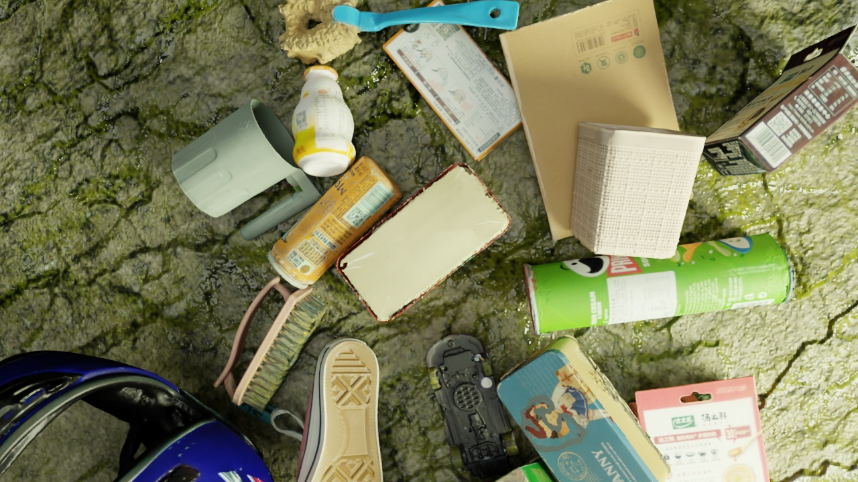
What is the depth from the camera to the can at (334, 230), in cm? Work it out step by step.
Edges: (386, 172), (281, 277)
True size across the view: about 15.4 cm
Size in pixels = sqrt((386 - 281)^2 + (277 - 172)^2) = 148 px
Focal length: about 620 px
Distance from the camera = focal length * true size / size in pixels = 620 * 15.4 / 148 = 64.5 cm
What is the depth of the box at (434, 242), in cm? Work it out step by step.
Edges: (355, 293), (489, 189)
True size across the view: about 16.9 cm
Size in pixels = sqrt((489 - 355)^2 + (293 - 189)^2) = 170 px
Distance from the camera = focal length * true size / size in pixels = 620 * 16.9 / 170 = 61.6 cm
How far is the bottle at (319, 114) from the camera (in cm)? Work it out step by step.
Edges: (320, 65), (325, 177)
True size across the view: about 11.4 cm
Size in pixels = sqrt((325 - 320)^2 + (177 - 65)^2) = 112 px
Distance from the camera = focal length * true size / size in pixels = 620 * 11.4 / 112 = 63.1 cm
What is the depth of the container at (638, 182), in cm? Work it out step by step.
Edges: (643, 127), (630, 256)
True size across the view: about 11.9 cm
Size in pixels = sqrt((643 - 630)^2 + (256 - 127)^2) = 130 px
Distance from the camera = focal length * true size / size in pixels = 620 * 11.9 / 130 = 56.8 cm
